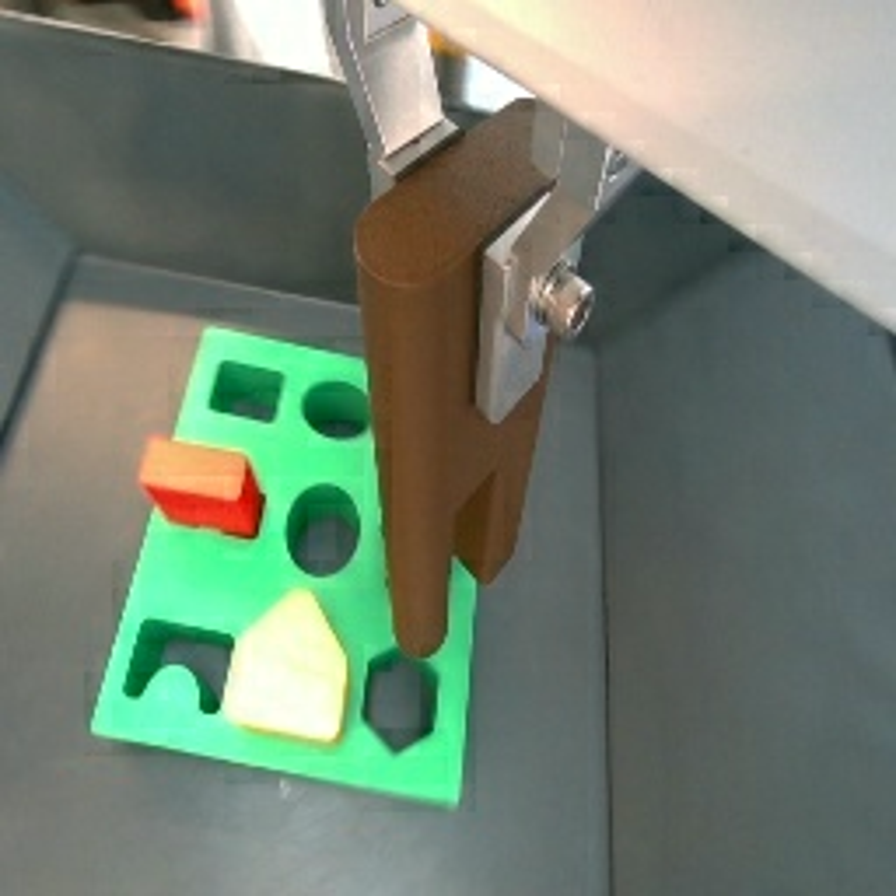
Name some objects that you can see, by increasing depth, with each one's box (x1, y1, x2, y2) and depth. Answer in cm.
- yellow pentagon block: [224, 592, 346, 742]; 30.3 cm
- red block: [140, 438, 262, 539]; 33.3 cm
- green shape sorter board: [91, 329, 476, 805]; 41.4 cm

